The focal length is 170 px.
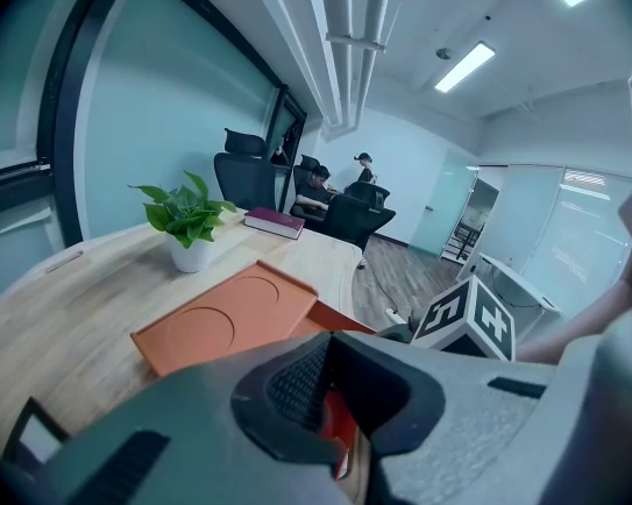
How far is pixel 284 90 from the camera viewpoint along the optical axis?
1371mm

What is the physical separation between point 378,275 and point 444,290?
3.790 feet

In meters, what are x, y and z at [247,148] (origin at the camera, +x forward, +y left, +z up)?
(1.030, 0.464, 0.688)

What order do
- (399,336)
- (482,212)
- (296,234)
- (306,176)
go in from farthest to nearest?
(482,212)
(306,176)
(296,234)
(399,336)

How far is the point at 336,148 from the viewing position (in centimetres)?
308.0

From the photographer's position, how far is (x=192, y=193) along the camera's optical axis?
339mm

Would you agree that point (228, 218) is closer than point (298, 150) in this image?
Yes

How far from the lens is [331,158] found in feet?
10.40

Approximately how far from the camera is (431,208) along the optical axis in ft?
10.46

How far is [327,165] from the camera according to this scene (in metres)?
3.23

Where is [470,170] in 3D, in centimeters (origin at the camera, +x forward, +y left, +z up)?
(270.5, -323.6, 172.2)

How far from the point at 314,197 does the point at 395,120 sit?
2.50 meters

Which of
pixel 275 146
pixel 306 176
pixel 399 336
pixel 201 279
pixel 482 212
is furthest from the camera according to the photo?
pixel 482 212

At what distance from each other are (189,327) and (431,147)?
13.527ft

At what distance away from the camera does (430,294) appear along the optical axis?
80.91 inches

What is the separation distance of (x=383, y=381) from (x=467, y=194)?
446.0 centimetres

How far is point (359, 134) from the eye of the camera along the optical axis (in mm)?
2906

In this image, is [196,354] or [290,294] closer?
[196,354]

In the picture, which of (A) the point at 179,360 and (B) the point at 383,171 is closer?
(A) the point at 179,360

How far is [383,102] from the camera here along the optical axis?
2.58 metres

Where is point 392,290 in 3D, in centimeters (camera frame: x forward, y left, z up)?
(197.0, -91.4, -46.0)

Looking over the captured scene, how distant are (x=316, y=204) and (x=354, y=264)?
4.409ft

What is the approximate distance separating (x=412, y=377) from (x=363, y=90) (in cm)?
228.6
